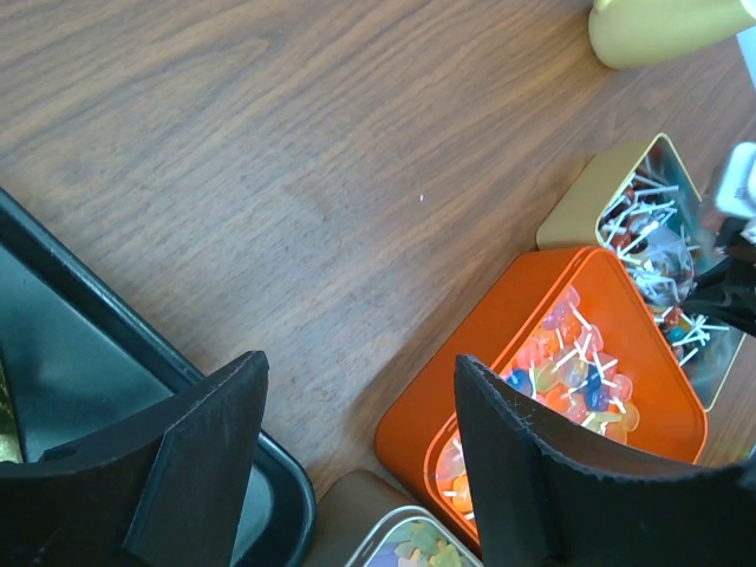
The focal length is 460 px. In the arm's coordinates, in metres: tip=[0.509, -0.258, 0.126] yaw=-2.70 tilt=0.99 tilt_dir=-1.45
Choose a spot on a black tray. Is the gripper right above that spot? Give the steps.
Black tray: at (118, 343)
Going straight down, the gripper lands at: (278, 346)
Offset right in the image ≈ -0.073 m
Offset up in the image ≈ 0.004 m
Image right, in the arm's axes = (cos(yaw), sin(yaw)) = (cos(-2.70), sin(-2.70)) = (-0.904, -0.427)
Image up, in the arm's axes = (-sin(yaw), cos(yaw)) = (0.427, -0.904)
Move = offset right · image right + offset up · image up = -0.073 · (-0.904, -0.427) + 0.004 · (0.427, -0.904) = (0.068, 0.028) m
Goal = tip + move = (0.509, -0.258) + (0.068, 0.028) = (0.577, -0.230) m
Length of the move = √(0.068² + 0.028²) = 0.074 m
Lined up (within 0.02 m)? 0.074 ≥ 0.02, so no
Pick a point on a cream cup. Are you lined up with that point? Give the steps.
Cream cup: at (662, 30)
Going straight down, the gripper lands at: (278, 346)
Offset right in the image ≈ 0.256 m
Offset up in the image ≈ 0.223 m
Image right, in the arm's axes = (cos(yaw), sin(yaw)) = (cos(-2.70), sin(-2.70)) = (-0.904, -0.427)
Image up, in the arm's axes = (-sin(yaw), cos(yaw)) = (0.427, -0.904)
Move = offset right · image right + offset up · image up = 0.256 · (-0.904, -0.427) + 0.223 · (0.427, -0.904) = (-0.136, -0.311) m
Goal = tip + move = (0.509, -0.258) + (-0.136, -0.311) = (0.373, -0.569) m
Length of the move = √((-0.136)² + (-0.311)²) = 0.339 m
Lined up (within 0.02 m)? 0.339 ≥ 0.02, so no
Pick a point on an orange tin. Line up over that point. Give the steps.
Orange tin: at (435, 395)
Going straight down, the gripper lands at: (278, 346)
Offset right in the image ≈ 0.082 m
Offset up in the image ≈ -0.026 m
Image right, in the arm's axes = (cos(yaw), sin(yaw)) = (cos(-2.70), sin(-2.70)) = (-0.904, -0.427)
Image up, in the arm's axes = (-sin(yaw), cos(yaw)) = (0.427, -0.904)
Move = offset right · image right + offset up · image up = 0.082 · (-0.904, -0.427) + (-0.026) · (0.427, -0.904) = (-0.085, -0.012) m
Goal = tip + move = (0.509, -0.258) + (-0.085, -0.012) = (0.424, -0.270) m
Length of the move = √((-0.085)² + (-0.012)²) = 0.086 m
Lined up before moving (within 0.02 m)? 0.086 ≥ 0.02, so no
